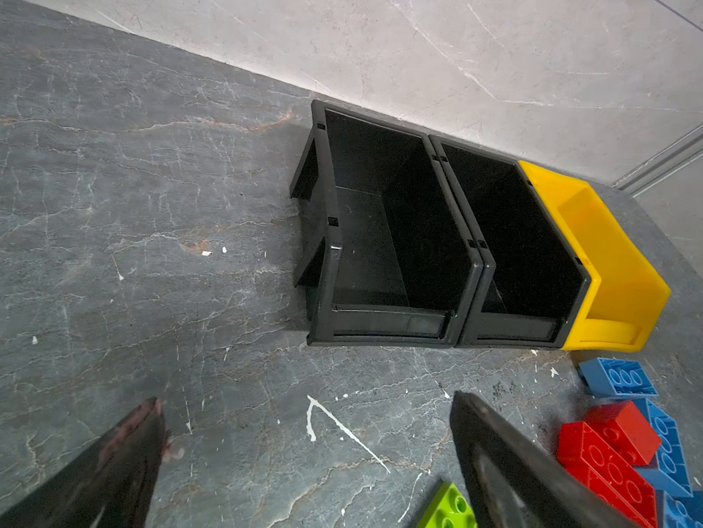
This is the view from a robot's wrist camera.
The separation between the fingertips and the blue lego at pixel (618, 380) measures 14 in.
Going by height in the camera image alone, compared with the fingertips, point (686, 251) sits higher.
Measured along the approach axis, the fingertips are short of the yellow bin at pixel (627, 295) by 8 in.
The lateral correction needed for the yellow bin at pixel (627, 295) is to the right.
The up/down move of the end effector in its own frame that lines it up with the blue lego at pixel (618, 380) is 6 in down.
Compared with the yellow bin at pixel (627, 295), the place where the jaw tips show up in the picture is lower.
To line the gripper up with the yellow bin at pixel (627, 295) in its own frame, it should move 13 in to the right and 4 in down.
